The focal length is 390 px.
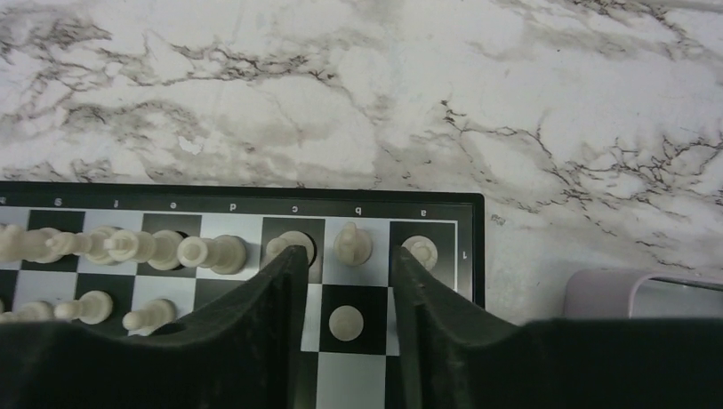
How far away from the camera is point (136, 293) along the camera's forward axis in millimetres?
191

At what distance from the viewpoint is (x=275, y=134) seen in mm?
218

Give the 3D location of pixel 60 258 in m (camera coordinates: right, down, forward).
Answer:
(-0.154, 0.028, 0.196)

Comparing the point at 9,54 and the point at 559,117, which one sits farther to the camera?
the point at 9,54

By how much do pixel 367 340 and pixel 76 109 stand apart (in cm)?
21.6

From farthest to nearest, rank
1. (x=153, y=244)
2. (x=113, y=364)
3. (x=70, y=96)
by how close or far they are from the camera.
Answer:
(x=70, y=96)
(x=153, y=244)
(x=113, y=364)

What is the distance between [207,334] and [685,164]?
24.4 centimetres

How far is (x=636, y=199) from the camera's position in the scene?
200mm

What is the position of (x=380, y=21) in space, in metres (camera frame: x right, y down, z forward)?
(0.011, -0.107, 0.225)

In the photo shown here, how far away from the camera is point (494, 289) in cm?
19.8

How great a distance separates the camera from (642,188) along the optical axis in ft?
0.660

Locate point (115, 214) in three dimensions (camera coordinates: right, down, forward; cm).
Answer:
(-12.7, 0.5, 19.8)

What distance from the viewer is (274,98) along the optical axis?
221 millimetres

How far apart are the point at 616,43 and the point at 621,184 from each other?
8.1 cm

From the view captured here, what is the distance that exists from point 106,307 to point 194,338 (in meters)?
0.160

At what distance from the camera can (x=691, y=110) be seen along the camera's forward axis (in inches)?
8.11

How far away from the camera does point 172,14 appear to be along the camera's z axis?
0.234 metres

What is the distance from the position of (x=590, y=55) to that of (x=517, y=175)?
82 mm

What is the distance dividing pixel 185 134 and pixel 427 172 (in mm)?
139

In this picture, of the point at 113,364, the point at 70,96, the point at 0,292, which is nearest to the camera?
the point at 113,364

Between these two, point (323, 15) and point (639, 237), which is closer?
point (639, 237)

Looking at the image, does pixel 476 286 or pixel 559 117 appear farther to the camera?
pixel 559 117

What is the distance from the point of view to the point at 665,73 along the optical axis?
8.27 inches
